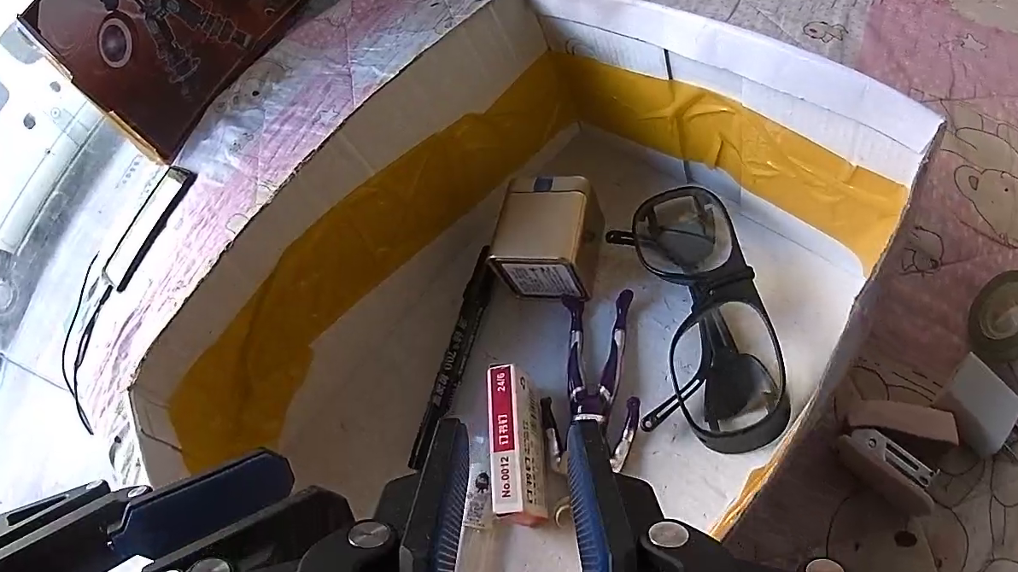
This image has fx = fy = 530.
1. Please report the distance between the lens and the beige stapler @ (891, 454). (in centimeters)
About 18 cm from the camera.
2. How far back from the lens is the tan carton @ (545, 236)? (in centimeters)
The camera is 26 cm from the tan carton @ (545, 236).
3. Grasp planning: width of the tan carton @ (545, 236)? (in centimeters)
Around 5 cm, I'd say.
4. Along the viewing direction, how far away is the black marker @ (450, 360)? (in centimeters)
Looks like 28 cm.
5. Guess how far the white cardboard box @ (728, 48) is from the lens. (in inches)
The camera is 7 in from the white cardboard box @ (728, 48).
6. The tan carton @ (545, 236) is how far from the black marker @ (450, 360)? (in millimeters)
Close to 84 mm.
